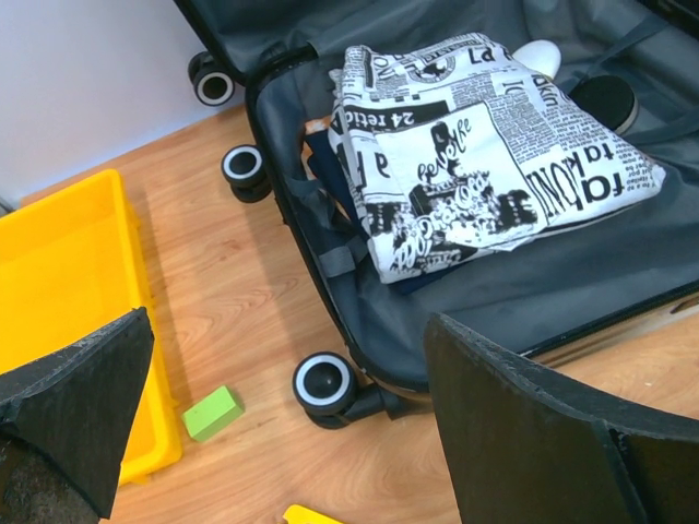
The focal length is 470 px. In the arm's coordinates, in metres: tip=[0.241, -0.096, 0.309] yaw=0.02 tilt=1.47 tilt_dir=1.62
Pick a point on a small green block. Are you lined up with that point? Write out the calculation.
Small green block: at (216, 409)
Spot straight below the gripper: (383, 477)
Offset right in the image ≈ -0.141 m
Offset up in the image ≈ 0.058 m
Image right, in the arm's axes = (cos(yaw), sin(yaw)) = (cos(0.02), sin(0.02)) = (1.000, 0.020)
Image up, in the arm's axes = (-sin(yaw), cos(yaw)) = (-0.020, 1.000)
Move = offset right * image right + offset up * image up = -0.141 * (1.000, 0.020) + 0.058 * (-0.020, 1.000) = (-0.142, 0.055) m
New position = tip + move = (0.241, -0.096) + (-0.142, 0.055) = (0.099, -0.041) m
Distance to move = sqrt((-0.142)^2 + 0.055^2) = 0.152 m
Lined up (within 0.02 m)? 0.152 >= 0.02, so no
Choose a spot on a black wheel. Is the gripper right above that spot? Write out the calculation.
Black wheel: at (322, 377)
Spot straight below the gripper: (383, 477)
Offset right in the image ≈ -0.038 m
Offset up in the image ≈ 0.072 m
Image right, in the arm's axes = (cos(yaw), sin(yaw)) = (cos(0.02), sin(0.02)) = (1.000, 0.020)
Image up, in the arm's axes = (-sin(yaw), cos(yaw)) = (-0.020, 1.000)
Move = offset right * image right + offset up * image up = -0.038 * (1.000, 0.020) + 0.072 * (-0.020, 1.000) = (-0.039, 0.071) m
New position = tip + move = (0.241, -0.096) + (-0.039, 0.071) = (0.202, -0.025) m
Distance to move = sqrt((-0.039)^2 + 0.071^2) = 0.081 m
Lined up (within 0.02 m)? 0.081 >= 0.02, so no
